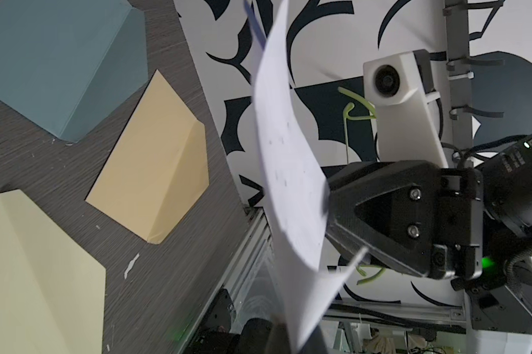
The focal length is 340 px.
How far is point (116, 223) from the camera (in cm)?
43.4
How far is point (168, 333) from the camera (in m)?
0.50
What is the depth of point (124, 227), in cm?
44.3
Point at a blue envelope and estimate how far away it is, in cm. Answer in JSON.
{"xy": [58, 36], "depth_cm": 38.1}
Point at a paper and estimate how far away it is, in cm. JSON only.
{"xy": [152, 181], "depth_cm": 49.6}
